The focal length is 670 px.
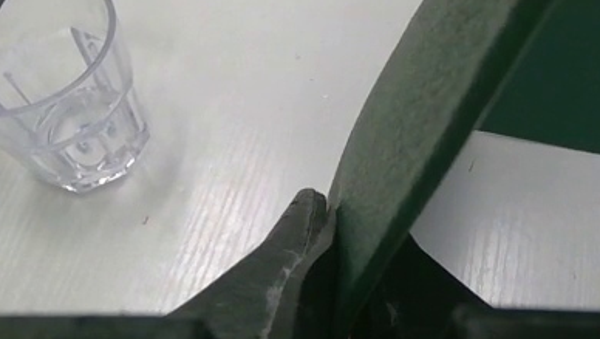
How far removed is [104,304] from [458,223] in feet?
0.581

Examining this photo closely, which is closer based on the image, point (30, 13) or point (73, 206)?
point (30, 13)

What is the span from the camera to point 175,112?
1.247ft

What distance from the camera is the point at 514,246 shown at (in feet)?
1.066

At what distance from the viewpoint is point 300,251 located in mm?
106

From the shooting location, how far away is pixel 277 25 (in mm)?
403

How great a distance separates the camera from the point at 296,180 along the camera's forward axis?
0.353 metres

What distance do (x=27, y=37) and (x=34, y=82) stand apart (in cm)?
3.0

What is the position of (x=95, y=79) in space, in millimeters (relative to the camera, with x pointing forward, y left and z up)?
(292, 87, 39)

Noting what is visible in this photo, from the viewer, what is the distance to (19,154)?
0.323 m

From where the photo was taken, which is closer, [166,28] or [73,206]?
[73,206]

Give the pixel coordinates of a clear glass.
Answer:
[42, 76]

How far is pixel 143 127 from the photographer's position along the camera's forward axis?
0.362 m

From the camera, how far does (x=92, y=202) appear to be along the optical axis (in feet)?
1.175

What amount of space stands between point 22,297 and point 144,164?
0.285 feet

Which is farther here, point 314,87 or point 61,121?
point 314,87

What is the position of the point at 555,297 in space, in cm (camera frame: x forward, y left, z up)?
(31.2, -12.2, -6.1)
